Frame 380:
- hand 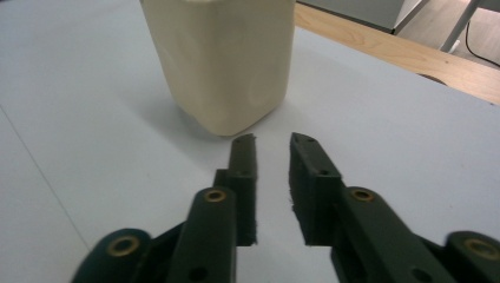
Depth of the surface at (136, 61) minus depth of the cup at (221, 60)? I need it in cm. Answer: Something like 13.2 cm.
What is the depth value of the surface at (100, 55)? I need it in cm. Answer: Around 28.7 cm.
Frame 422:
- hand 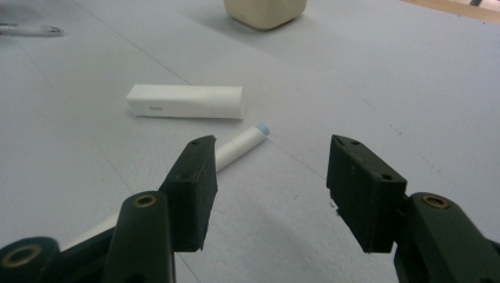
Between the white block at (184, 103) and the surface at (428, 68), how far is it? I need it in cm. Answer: Roughly 22.3 cm in a straight line.
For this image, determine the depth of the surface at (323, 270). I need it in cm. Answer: Approximately 12.9 cm.
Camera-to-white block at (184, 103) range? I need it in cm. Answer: The white block at (184, 103) sits about 18.9 cm away.
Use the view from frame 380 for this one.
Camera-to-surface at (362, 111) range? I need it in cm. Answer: Estimated at 21.9 cm.
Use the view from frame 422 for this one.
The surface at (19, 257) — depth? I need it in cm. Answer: 5.2 cm.
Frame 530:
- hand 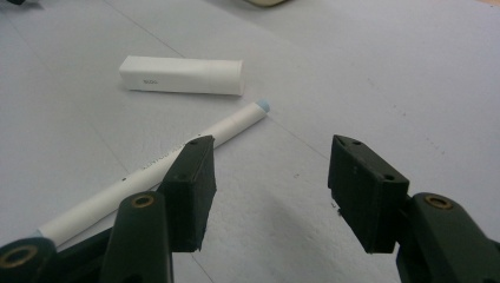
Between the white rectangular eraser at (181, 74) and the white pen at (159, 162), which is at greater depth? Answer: Looks like the white rectangular eraser.
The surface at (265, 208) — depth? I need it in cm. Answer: About 13.8 cm.
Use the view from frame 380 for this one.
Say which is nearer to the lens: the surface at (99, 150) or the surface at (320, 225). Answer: The surface at (320, 225) is the nearer one.
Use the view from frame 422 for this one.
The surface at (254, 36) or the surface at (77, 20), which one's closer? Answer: The surface at (254, 36) is closer to the camera.
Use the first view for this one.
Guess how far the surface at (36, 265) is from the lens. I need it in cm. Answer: Depth: 14.5 cm.
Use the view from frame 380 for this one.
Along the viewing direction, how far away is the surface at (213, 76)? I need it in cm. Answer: I'd say 15.1 cm.
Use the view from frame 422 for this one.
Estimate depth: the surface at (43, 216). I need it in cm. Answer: Roughly 15.3 cm.
